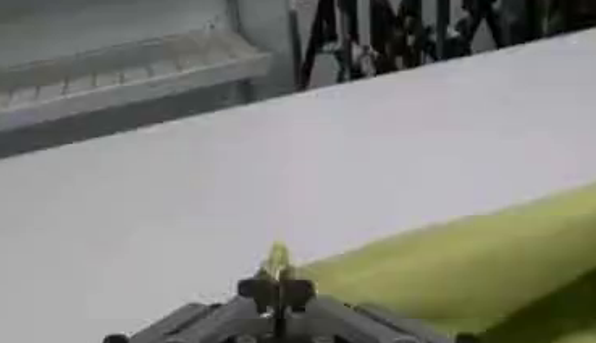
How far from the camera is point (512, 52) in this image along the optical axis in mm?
688

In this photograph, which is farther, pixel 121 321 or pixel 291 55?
pixel 291 55

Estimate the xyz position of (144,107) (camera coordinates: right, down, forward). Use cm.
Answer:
(-39.9, -16.5, 134.6)

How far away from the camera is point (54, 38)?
1.25 metres

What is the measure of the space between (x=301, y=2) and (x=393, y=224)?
118.2 centimetres

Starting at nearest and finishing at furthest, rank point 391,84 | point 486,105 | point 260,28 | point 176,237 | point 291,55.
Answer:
point 176,237 < point 486,105 < point 391,84 < point 291,55 < point 260,28

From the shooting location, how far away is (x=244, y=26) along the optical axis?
1.23m

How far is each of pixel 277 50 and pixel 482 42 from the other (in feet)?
2.93

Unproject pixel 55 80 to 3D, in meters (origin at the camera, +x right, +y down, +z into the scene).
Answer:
(-0.518, -0.195, 1.084)

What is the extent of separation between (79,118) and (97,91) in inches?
13.90

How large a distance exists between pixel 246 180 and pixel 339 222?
0.340 feet

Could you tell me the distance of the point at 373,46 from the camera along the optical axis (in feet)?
3.90

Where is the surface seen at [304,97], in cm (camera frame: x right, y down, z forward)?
(0.6, -8.5, 61.5)

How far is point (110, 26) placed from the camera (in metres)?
1.29

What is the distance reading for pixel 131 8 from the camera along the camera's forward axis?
1.29m

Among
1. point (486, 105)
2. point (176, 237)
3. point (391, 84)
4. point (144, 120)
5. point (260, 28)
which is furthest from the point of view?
point (144, 120)

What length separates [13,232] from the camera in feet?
1.31

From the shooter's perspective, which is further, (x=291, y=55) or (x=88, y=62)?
(x=88, y=62)

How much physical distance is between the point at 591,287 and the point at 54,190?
41.1cm

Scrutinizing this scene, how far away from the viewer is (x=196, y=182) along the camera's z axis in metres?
0.45

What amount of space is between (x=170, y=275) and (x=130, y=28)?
3.685 feet

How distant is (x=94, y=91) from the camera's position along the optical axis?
97.8 centimetres

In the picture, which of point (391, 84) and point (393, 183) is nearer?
point (393, 183)
